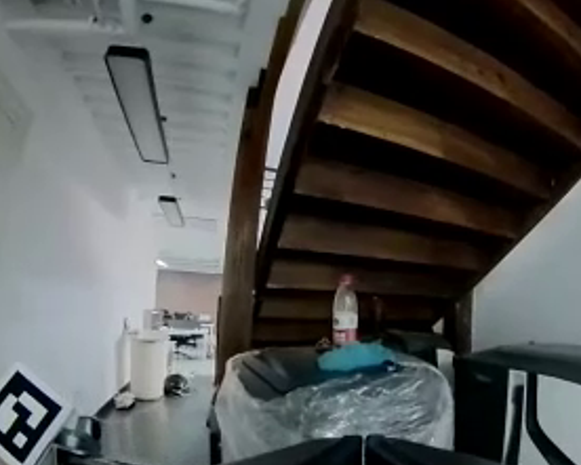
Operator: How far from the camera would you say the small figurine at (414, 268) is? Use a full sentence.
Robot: This image doesn't seem to have a small figurine in it.
Operator: What distance is the wooden staircase at (533, 74) from the camera at? Tell me briefly.
Robot: Roughly 0.90 m from the viewpoint.
Operator: Tell me the distance from the viewpoint to the spot at (161, 236). Tell me briefly.
Robot: 5.32 m or so.
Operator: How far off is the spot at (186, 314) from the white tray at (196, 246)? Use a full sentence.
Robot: I can't tell, because I don't see any white tray.
Operator: How much distance separates the camera from the spot at (110, 236)? Tell me briefly.
Robot: Its depth is about 3.36 m.
